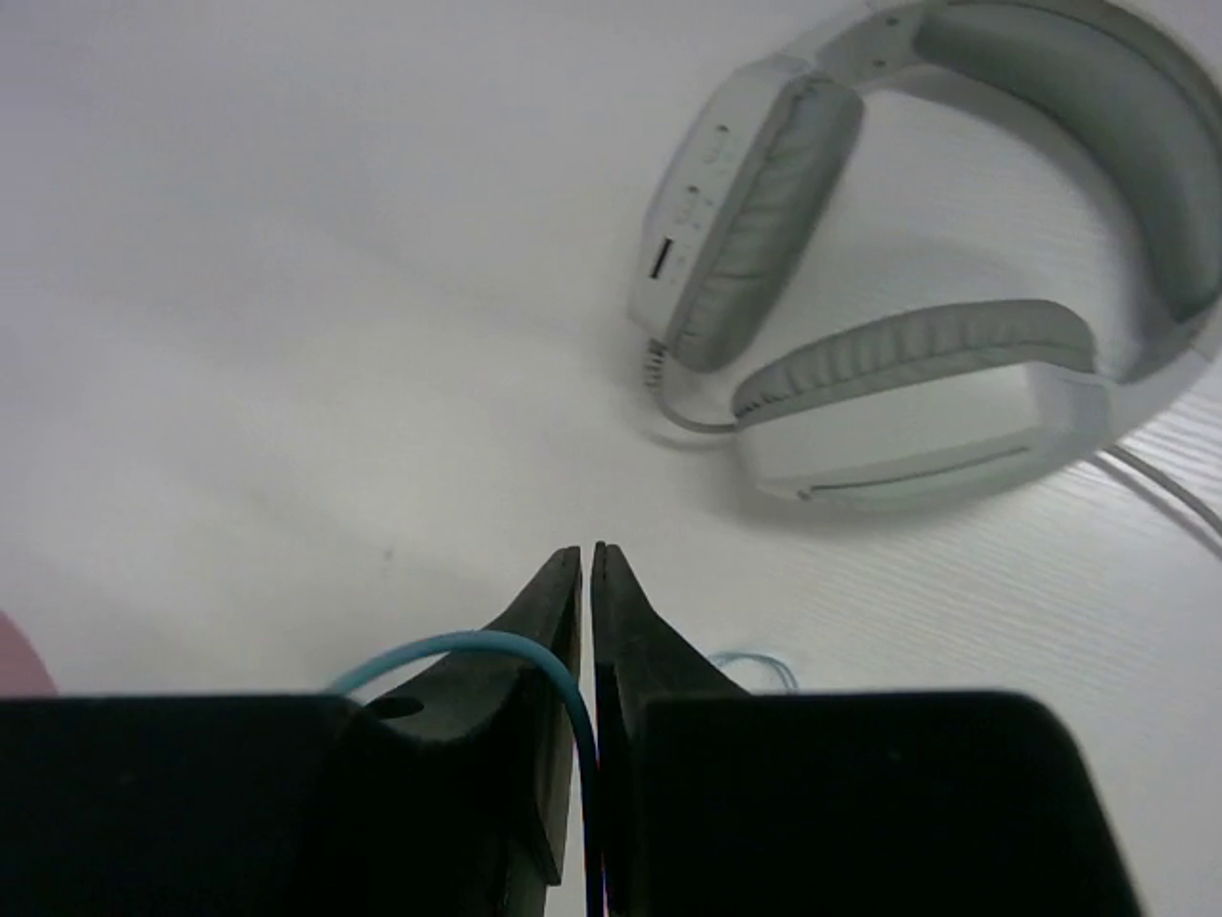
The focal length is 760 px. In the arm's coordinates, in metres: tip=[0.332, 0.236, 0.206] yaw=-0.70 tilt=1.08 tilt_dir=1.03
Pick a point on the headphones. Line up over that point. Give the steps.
Headphones: at (961, 400)
Spot straight below the gripper: (725, 584)
Offset right in the picture ~ 0.083 m
Offset up in the picture ~ 0.048 m
Picture right, in the arm's axes = (cos(yaw), sin(yaw)) = (cos(-0.70), sin(-0.70)) = (0.765, -0.644)
Picture up, in the arm's axes = (-sin(yaw), cos(yaw)) = (0.644, 0.765)
Move = offset right * picture right + offset up * picture up = 0.083 * (0.765, -0.644) + 0.048 * (0.644, 0.765) = (0.094, -0.017) m
Target = tip + move = (0.332, 0.236) + (0.094, -0.017) = (0.426, 0.219) m
Distance to move = sqrt(0.094**2 + (-0.017)**2) = 0.096 m
Lined up before moving (within 0.02 m)? 0.096 >= 0.02, so no
